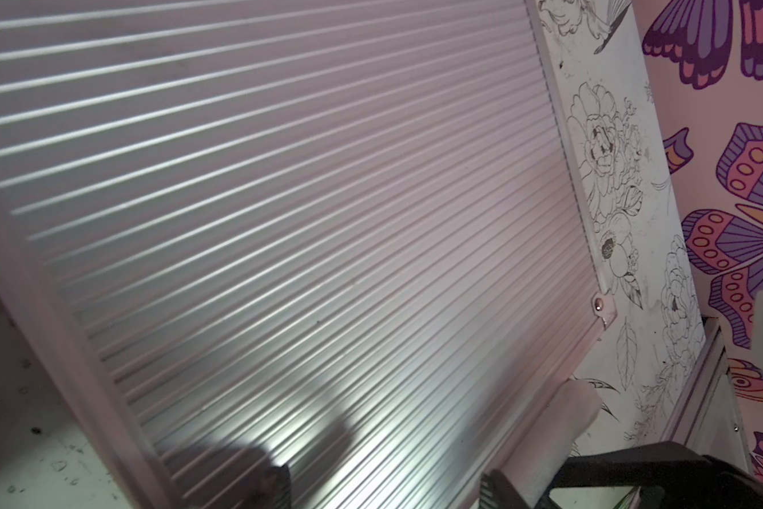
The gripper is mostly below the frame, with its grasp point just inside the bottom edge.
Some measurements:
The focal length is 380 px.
- How far would my fingertips travel in a straight line to get to the silvery ribbed case at (270, 205)? Use a full sentence.
- The silvery ribbed case at (270, 205) lies roughly 0.073 metres from the fingertips.
